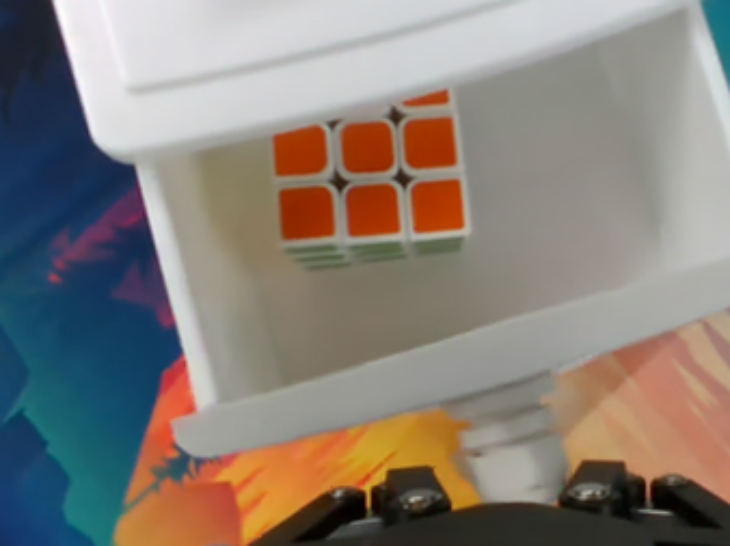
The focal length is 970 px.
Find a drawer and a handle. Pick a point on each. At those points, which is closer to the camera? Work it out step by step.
Drawer: pixel (458, 296), depth ~ 33.4 cm
Handle: pixel (504, 439), depth ~ 26.1 cm
Depths: 26.1 < 33.4
Closer to the camera: handle
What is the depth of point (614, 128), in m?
0.346
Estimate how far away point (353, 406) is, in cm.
24.3
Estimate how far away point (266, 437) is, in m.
0.240
